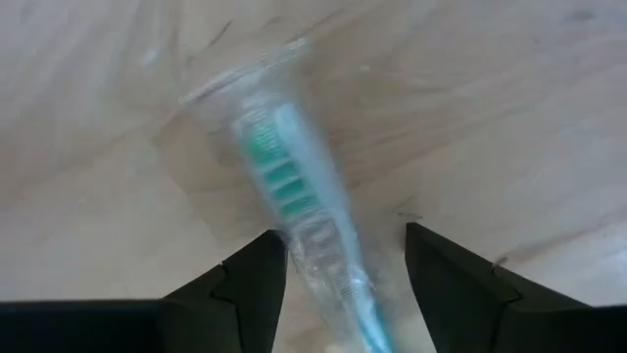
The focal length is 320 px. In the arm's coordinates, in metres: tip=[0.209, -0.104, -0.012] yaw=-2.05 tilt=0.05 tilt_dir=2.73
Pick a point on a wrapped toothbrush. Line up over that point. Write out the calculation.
Wrapped toothbrush: pixel (293, 196)
Where the gripper would land: (345, 234)
Gap right in the image ≈ -0.017 m
Gap up in the image ≈ 0.015 m
Image right, in the arm's axes = (cos(yaw), sin(yaw)) = (cos(-2.05), sin(-2.05)) = (-0.461, -0.887)
Image up, in the arm's axes = (-sin(yaw), cos(yaw)) = (0.887, -0.461)
Move = gap right * image right + gap up * image up = -0.017 * (-0.461, -0.887) + 0.015 * (0.887, -0.461) = (0.021, 0.008) m
New position = tip + move = (0.209, -0.104) + (0.021, 0.008) = (0.230, -0.096) m
Distance to move = sqrt(0.021^2 + 0.008^2) = 0.022 m
Lined up before moving (within 0.02 m)? 0.022 >= 0.02, so no
